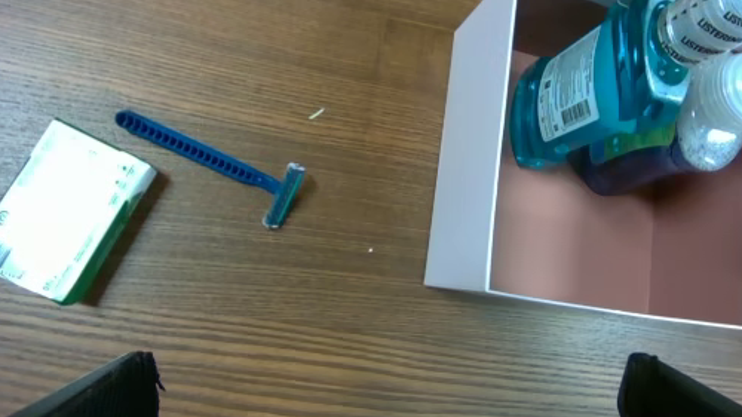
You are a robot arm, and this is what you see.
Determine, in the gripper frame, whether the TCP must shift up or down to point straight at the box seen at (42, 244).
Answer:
down
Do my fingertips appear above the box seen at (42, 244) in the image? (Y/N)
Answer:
N
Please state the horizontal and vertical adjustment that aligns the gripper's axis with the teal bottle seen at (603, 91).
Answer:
right: 11.5 cm, then up: 1.4 cm
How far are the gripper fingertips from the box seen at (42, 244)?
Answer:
24.0 cm
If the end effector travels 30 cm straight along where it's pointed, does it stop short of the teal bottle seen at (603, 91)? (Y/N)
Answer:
N
